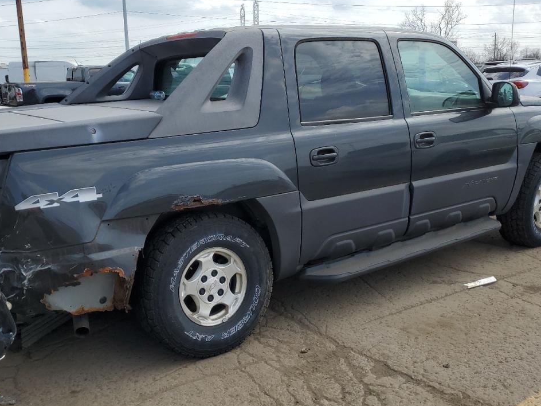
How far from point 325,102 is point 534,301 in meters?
2.06

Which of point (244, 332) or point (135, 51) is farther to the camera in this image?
point (135, 51)

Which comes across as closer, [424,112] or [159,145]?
[159,145]

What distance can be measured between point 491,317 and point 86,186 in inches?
108

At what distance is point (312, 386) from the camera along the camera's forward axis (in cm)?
308

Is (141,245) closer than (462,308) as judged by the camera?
Yes

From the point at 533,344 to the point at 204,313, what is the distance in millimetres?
1947

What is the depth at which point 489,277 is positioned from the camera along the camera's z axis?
4.69m

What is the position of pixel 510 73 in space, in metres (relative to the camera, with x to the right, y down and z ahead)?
(5.90, -3.17, 15.00)

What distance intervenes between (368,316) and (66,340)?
1.96 m

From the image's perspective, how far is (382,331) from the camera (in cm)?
375

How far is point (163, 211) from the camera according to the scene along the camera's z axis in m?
2.98

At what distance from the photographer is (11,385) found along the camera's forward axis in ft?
10.2

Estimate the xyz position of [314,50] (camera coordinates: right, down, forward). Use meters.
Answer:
(0.27, -0.94, 3.72)

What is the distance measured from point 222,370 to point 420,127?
6.94ft

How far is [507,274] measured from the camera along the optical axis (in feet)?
15.7

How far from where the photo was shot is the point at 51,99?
44.7 ft

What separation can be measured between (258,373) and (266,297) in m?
0.46

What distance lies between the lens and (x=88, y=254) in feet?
9.17

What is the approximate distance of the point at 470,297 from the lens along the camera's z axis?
4.30m

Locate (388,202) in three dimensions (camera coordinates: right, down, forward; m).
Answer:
(0.78, 0.00, 3.97)
